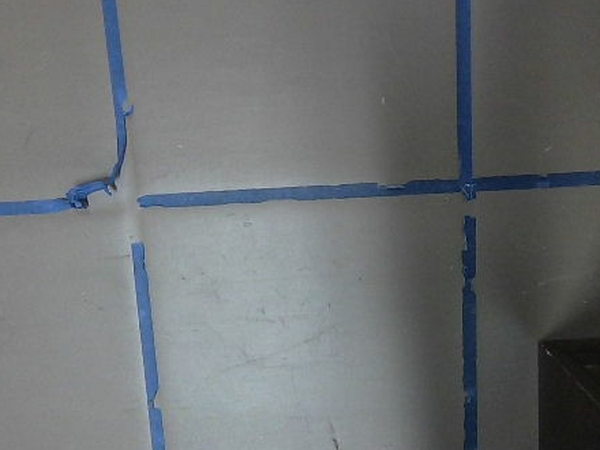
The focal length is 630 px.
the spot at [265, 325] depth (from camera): 46.9 cm.
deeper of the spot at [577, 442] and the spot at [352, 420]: The spot at [352, 420].
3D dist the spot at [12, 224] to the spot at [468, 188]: 33.2 cm.
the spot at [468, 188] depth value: 44.5 cm.
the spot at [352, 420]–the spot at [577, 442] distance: 16.1 cm.
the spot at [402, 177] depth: 44.7 cm.
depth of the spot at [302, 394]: 47.5 cm.
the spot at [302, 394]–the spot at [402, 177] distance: 17.9 cm.
